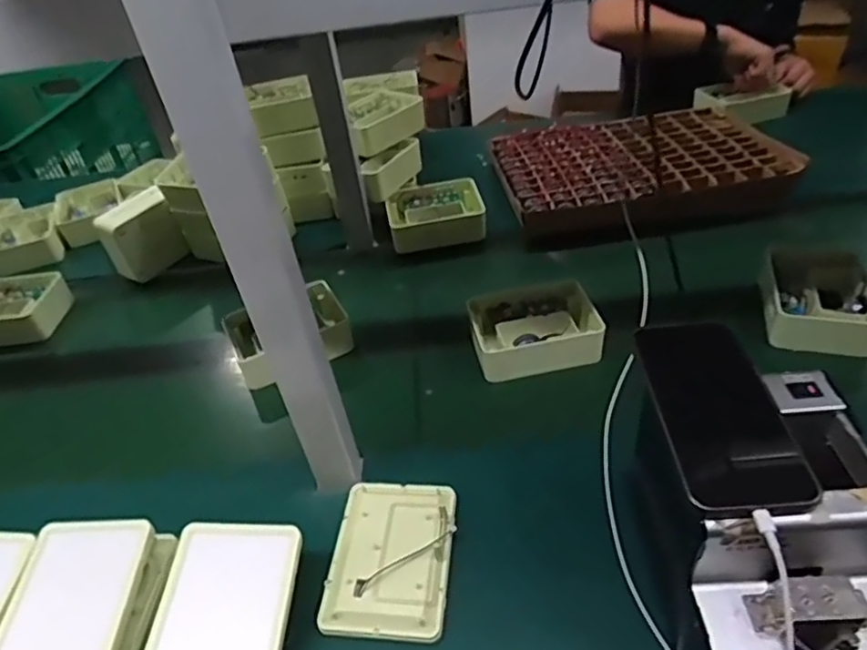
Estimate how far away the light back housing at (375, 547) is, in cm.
51.8
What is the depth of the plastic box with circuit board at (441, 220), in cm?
93.2
